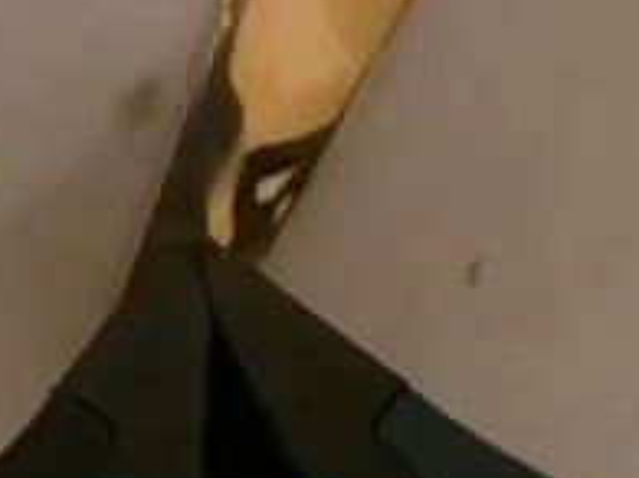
the point at (x=506, y=433) z distance from camera = 11.5 cm
viewer distance to the point at (x=378, y=90) = 10.2 cm
range the point at (x=299, y=93) to the point at (x=506, y=433) = 4.1 cm
distance from camera to the point at (x=427, y=306) = 10.9 cm
